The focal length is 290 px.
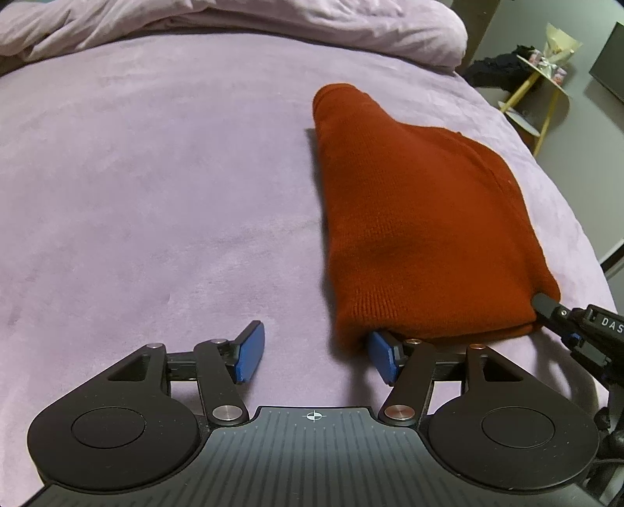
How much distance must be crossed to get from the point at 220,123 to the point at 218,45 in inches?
12.89

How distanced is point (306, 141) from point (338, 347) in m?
0.211

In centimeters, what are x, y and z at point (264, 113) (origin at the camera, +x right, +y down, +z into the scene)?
(-5.5, -16.7, 30.4)

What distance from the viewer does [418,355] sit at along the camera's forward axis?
92 mm

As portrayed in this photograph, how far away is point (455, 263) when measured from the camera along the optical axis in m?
0.161

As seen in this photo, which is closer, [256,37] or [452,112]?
[452,112]

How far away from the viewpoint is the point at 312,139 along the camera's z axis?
291mm

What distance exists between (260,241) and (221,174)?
0.080m

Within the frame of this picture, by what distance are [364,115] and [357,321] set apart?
16.0 cm

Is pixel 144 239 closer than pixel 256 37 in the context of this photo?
Yes

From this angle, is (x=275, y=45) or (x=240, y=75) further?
(x=275, y=45)

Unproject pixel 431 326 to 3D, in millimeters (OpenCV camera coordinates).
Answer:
(61, 35, 139)

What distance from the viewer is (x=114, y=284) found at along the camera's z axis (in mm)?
162

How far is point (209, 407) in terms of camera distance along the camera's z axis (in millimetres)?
64

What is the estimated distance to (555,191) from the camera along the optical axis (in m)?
0.401

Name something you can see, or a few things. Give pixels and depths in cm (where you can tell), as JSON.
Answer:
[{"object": "rumpled lilac duvet", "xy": [234, 23], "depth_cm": 50.5}, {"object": "small yellow-legged side table", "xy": [538, 85]}, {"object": "purple bed", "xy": [156, 187], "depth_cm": 21.5}, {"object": "rust-red knitted garment", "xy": [421, 218], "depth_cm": 16.5}]

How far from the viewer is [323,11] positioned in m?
0.495

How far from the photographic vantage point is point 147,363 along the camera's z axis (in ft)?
0.272
